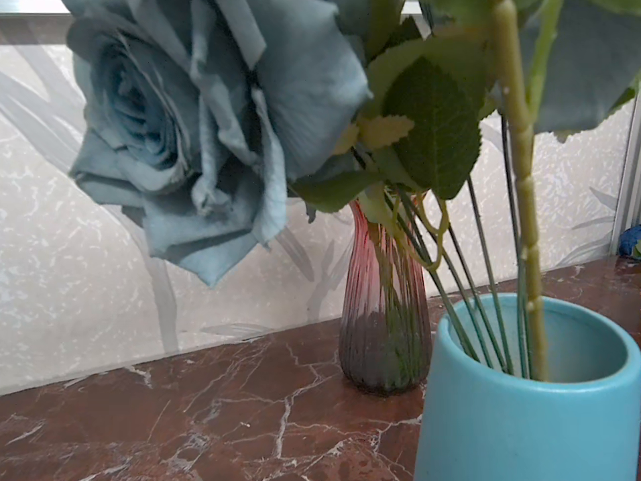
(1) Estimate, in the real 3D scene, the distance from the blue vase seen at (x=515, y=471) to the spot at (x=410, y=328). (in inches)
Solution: ~13.1 in
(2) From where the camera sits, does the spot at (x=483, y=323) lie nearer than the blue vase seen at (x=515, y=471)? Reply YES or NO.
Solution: NO
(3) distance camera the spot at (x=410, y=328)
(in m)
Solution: 0.473 m from the camera.
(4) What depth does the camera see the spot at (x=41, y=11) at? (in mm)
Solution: Maybe 439 mm.
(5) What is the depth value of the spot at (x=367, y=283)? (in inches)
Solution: 18.3 in.
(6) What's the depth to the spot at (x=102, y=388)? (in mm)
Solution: That's 513 mm.
